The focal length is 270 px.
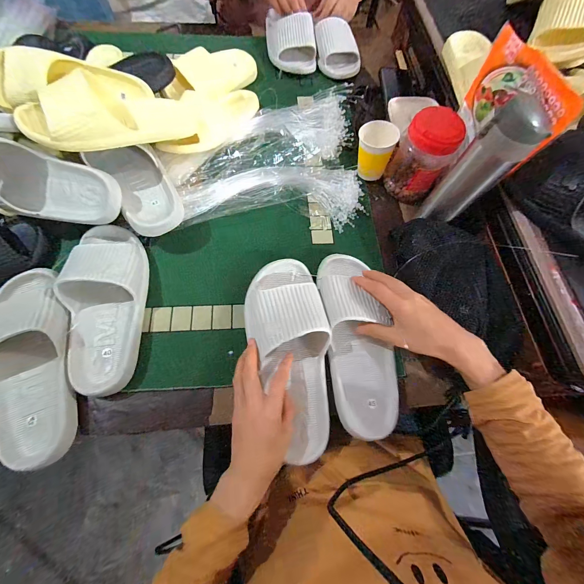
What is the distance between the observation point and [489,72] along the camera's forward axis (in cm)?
39.3

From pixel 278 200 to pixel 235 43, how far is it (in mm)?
506

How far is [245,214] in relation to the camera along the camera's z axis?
1.614 ft

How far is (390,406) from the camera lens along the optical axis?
37.5 cm

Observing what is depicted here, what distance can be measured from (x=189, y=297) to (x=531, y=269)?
51.6 centimetres

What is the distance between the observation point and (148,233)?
1.423 feet

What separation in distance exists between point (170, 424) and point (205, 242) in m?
0.30

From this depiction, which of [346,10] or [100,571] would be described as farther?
[100,571]

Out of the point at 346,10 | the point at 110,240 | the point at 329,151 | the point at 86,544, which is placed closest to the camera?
the point at 110,240

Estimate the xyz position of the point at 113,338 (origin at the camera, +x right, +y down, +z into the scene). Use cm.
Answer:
(-25.8, 6.8, 39.0)

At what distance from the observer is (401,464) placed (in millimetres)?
409

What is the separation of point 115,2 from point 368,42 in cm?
163.0

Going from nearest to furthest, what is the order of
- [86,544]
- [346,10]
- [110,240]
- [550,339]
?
[550,339], [110,240], [346,10], [86,544]

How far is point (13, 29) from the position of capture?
1.868ft

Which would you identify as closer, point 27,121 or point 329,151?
point 27,121

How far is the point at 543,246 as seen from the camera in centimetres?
38.9

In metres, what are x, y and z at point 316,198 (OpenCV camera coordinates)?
(0.046, -0.176, 0.510)

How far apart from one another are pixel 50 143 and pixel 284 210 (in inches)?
13.85

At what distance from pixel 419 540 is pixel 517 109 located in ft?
1.62

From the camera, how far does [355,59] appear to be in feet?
2.14

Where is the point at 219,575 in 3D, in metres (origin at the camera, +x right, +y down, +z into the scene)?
(-0.073, 0.288, 0.274)

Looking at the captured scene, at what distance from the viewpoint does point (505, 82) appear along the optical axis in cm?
37.4

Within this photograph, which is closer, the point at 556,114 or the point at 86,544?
the point at 556,114
